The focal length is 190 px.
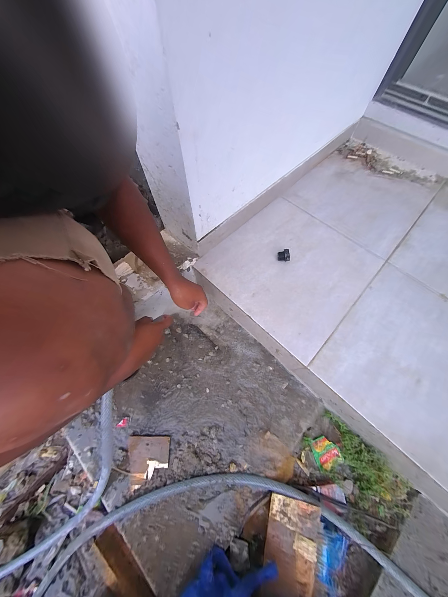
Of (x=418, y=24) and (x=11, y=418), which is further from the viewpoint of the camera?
(x=418, y=24)

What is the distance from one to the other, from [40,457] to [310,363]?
80.2cm

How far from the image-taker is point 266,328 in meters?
0.455

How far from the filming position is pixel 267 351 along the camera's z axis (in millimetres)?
591

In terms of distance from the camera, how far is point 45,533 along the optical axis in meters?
0.507

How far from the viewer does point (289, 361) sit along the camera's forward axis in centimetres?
47.4

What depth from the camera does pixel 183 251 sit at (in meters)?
0.546

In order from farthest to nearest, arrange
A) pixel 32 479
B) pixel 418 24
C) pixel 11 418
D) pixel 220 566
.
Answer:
pixel 418 24
pixel 32 479
pixel 220 566
pixel 11 418

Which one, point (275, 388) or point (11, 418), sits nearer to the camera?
point (11, 418)

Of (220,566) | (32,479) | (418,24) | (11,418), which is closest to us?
(11,418)

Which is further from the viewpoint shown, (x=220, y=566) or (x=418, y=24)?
(x=418, y=24)

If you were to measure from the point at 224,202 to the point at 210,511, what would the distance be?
0.725 m

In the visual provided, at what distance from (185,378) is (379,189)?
3.098ft

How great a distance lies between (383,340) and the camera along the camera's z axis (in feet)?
1.474

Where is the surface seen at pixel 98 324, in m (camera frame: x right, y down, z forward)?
(-0.087, 0.018, 0.131)

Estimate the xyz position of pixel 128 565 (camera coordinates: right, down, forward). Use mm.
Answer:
(-219, 616, 434)

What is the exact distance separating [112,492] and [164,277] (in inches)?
21.14

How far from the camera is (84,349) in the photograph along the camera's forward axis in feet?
0.380

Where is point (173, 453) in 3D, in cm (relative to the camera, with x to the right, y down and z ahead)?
(-12.8, 39.4, 47.9)

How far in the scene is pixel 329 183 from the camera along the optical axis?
2.298 feet

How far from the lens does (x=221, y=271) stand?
51.7 centimetres

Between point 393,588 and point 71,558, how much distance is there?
30.35 inches

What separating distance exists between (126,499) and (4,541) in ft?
0.993
